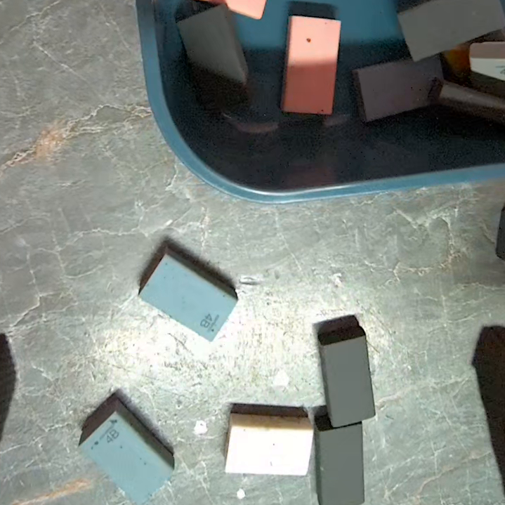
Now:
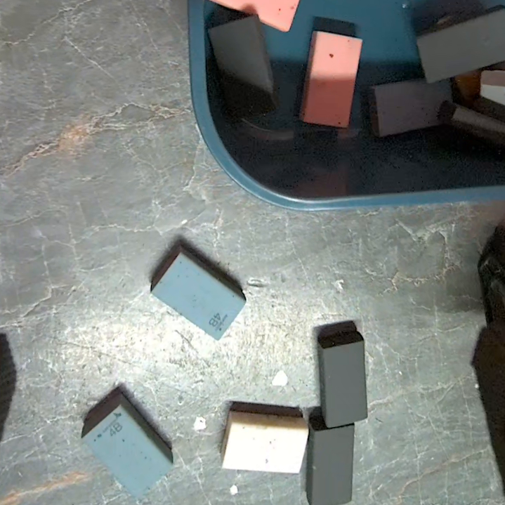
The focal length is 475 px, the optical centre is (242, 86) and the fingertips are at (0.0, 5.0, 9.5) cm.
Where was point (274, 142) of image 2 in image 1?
[254, 135]
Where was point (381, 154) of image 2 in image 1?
[368, 140]
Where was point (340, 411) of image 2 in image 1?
[345, 410]
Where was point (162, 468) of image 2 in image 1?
[164, 474]
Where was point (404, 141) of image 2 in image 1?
[393, 124]
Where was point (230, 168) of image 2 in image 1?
[197, 168]
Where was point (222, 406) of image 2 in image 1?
[222, 408]
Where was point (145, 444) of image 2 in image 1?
[144, 450]
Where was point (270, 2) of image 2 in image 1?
out of view
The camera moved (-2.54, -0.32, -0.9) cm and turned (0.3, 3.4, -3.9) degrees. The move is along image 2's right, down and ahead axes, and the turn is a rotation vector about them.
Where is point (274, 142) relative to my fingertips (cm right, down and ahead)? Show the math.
Same point in image 1: (254, 135)
Lens distortion: small
With the camera's turn undone = (254, 135) rotated by (-0.3, -3.4, 3.9) degrees = (222, 137)
Parallax in x = 222 - 274 = -52 px
Pixels from centre = 222 - 242 = -20 px
Depth = (focal length × move right - pixels from centre × move ahead) / parallax = (475 × (-2.54) - (-20) × (-0.9)) / (-52) = (-1206.5 - 18) / (-52) = -1224.5 / (-52) = 23.5 cm
Right of the camera ≈ 1.6 cm
Down from the camera ≈ 2.6 cm
Offset = (right, down, depth) - fingertips = (1.6, 2.6, 23.5) - (0.0, 5.0, 9.5) = (1.6, -2.4, 14.0) cm
If I closed now, would that point be between the fingertips? no
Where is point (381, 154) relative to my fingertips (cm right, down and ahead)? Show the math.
Same point in image 1: (368, 140)
Lens distortion: small
With the camera's turn undone = (368, 140) rotated by (-0.3, -3.4, 3.9) degrees = (334, 149)
Parallax in x = 334 - 381 = -47 px
Pixels from centre = 334 - 242 = 92 px
Depth = (focal length × move right - pixels from centre × move ahead) / parallax = (475 × (-2.54) - 92 × (-0.9)) / (-47) = (-1206.5 - (-82.8)) / (-47) = -1123.7 / (-47) = 23.9 cm
Right of the camera = (x - centre x) × depth / focal length = (381 - 242) × 23.9 / 475 = 7.0 cm
Down from the camera = (y - centre y) × depth / focal length = (154 - 86) × 23.9 / 475 = 3.4 cm
Offset = (right, down, depth) - fingertips = (7.0, 3.4, 23.9) - (0.0, 5.0, 9.5) = (7.0, -1.6, 14.4) cm
If I closed now, would that point be between the fingertips? no
